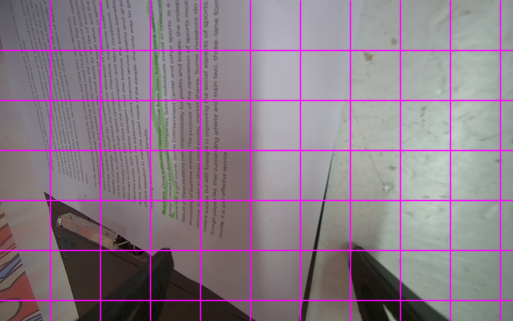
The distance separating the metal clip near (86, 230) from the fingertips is 7.7 inches.
